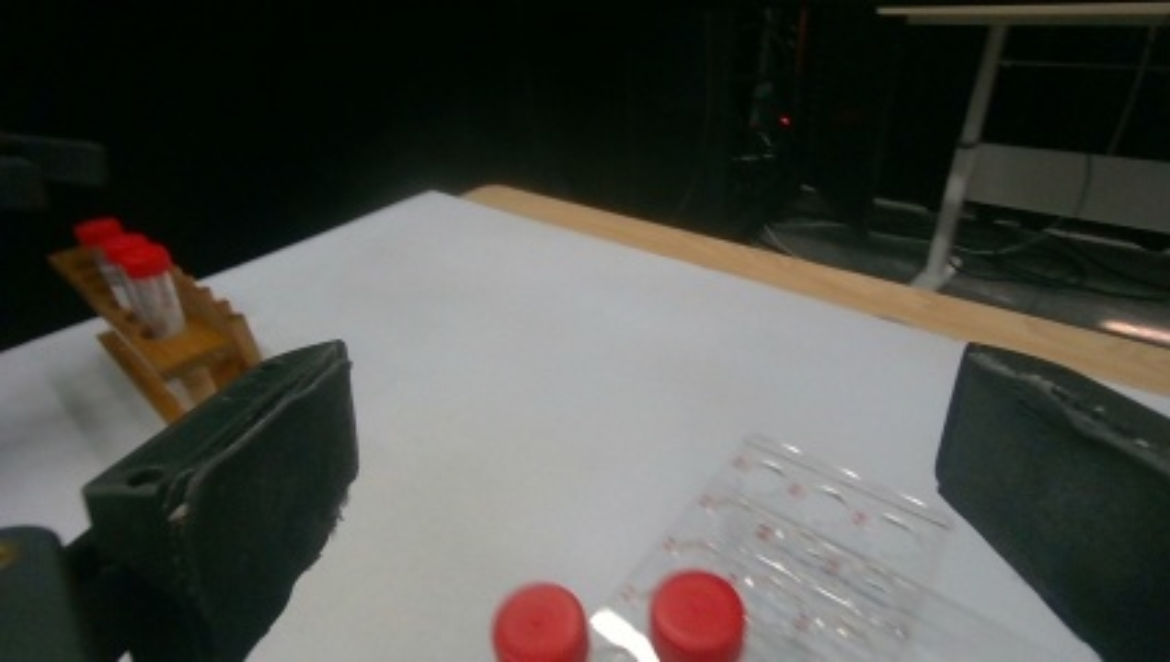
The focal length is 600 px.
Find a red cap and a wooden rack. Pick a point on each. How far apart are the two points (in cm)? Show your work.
Red cap: at (539, 627), depth ≈ 12.8 cm
Wooden rack: at (180, 365), depth ≈ 30.7 cm
Offset across the image ≈ 20.3 cm
Depth offset = 30.7 - 12.8 = 17.9 cm
Straight-line distance = √(offset across the image² + depth offset²) = √(20.3² + 17.9²) = 27.1 cm
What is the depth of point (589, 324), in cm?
46.8
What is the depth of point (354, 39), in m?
1.21
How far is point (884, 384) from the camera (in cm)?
38.1
